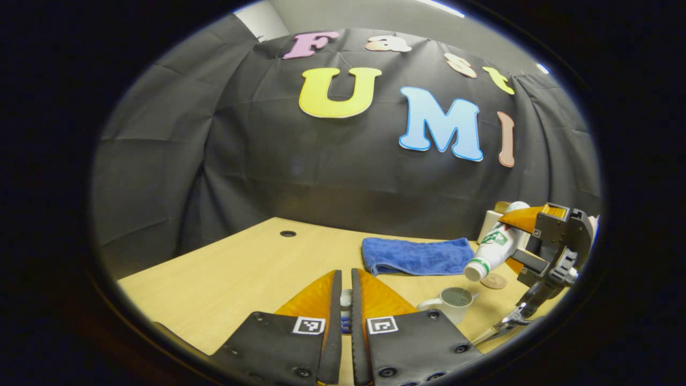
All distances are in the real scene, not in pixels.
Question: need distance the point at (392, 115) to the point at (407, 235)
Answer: It's about 57.5 cm.

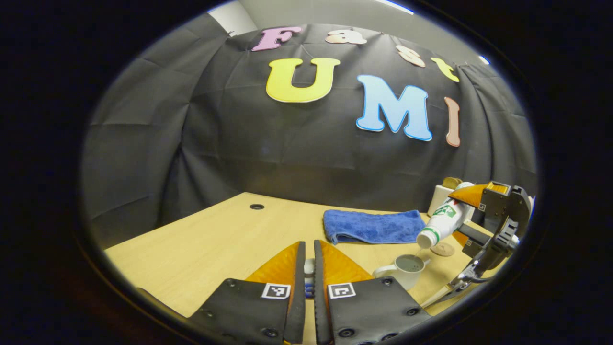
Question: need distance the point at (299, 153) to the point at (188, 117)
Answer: It's about 69.8 cm.

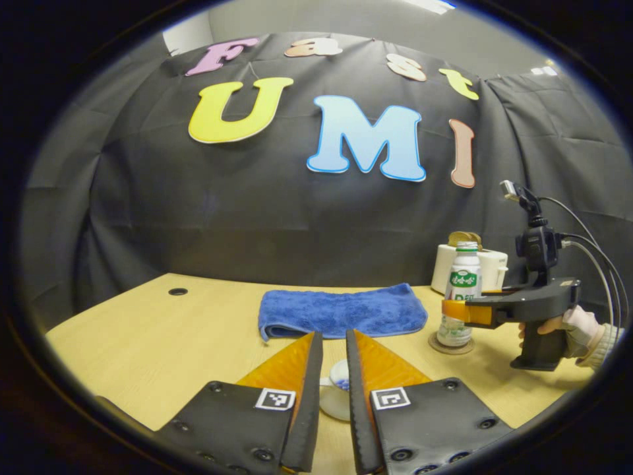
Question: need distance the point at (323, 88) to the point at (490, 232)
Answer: It's about 92.6 cm.

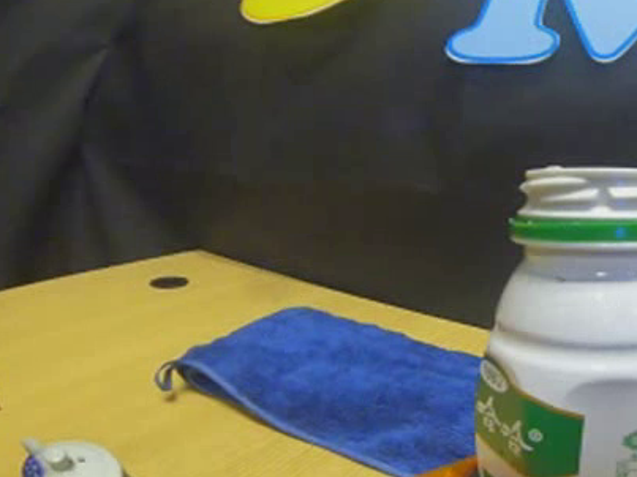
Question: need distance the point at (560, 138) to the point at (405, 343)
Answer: It's about 25.7 cm.

